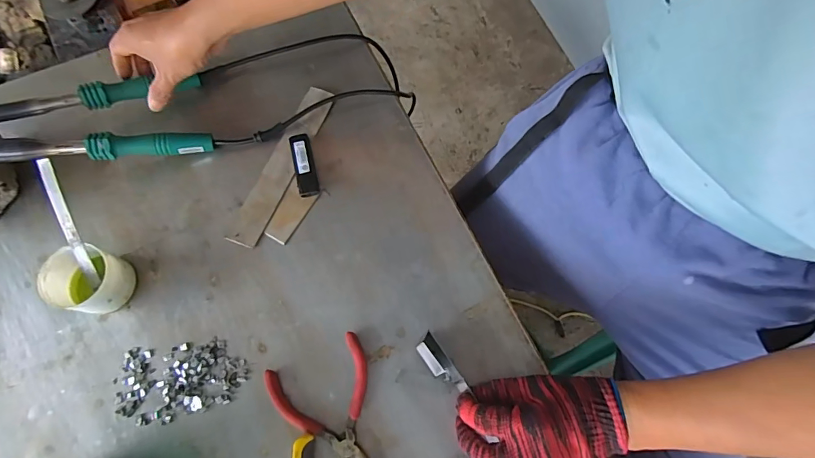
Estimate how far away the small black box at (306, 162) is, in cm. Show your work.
Edge pixels: (297, 134), (311, 196)
True size: about 7.4 cm
Size in pixels = sqrt((311 - 297)^2 + (196 - 134)^2) = 64 px
Focal length: about 440 px
Distance = focal length * true size / size in pixels = 440 * 7.4 / 64 = 50.9 cm
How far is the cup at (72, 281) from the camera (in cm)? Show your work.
Edge pixels: (36, 278), (136, 278)
True size: about 10.4 cm
Size in pixels = 136 - 36 = 100 px
Distance = focal length * true size / size in pixels = 440 * 10.4 / 100 = 45.8 cm
